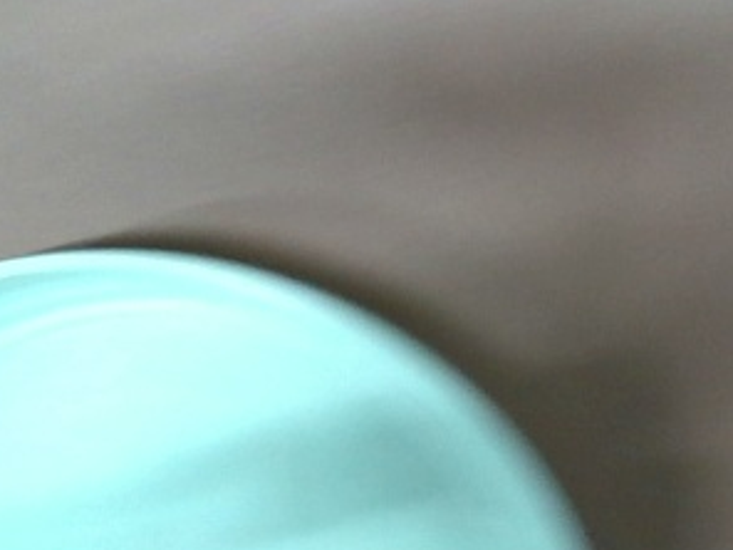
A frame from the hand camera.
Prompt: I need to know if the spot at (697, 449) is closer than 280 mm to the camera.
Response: yes

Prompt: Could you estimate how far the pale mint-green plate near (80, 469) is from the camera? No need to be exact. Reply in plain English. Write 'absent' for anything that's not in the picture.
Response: The estimated depth of the pale mint-green plate near (80, 469) from the camera is 230 mm.

